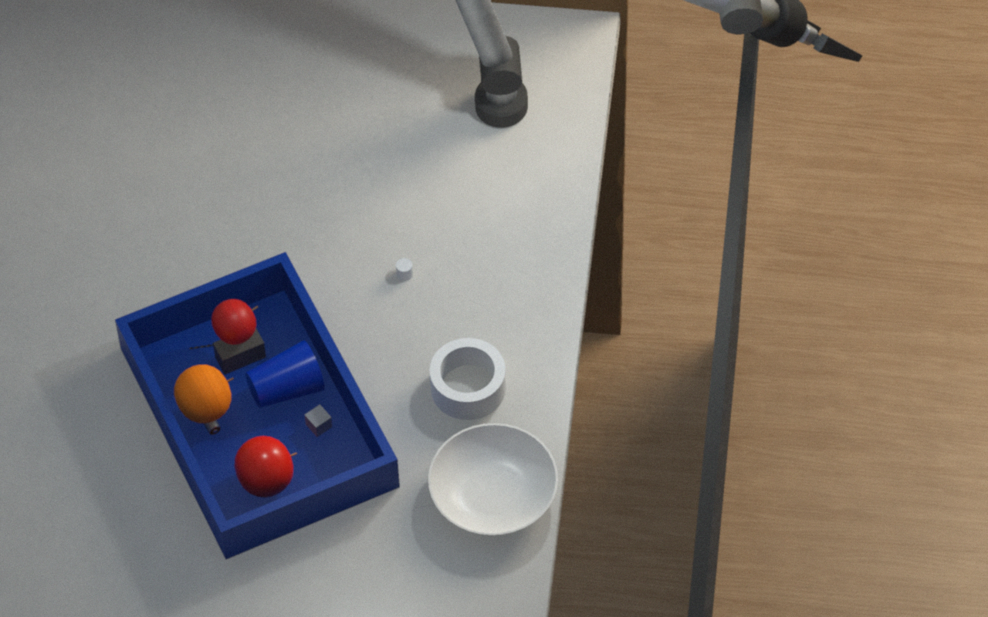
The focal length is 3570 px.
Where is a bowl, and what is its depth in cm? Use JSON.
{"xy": [492, 479], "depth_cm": 490.1}
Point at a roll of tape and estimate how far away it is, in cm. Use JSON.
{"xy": [468, 356], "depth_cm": 499.0}
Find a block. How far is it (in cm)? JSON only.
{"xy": [318, 420], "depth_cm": 492.8}
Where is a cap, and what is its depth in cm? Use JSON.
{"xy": [404, 269], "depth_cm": 507.1}
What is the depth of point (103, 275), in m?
5.104
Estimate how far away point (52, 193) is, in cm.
518.5
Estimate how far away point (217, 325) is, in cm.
494.5
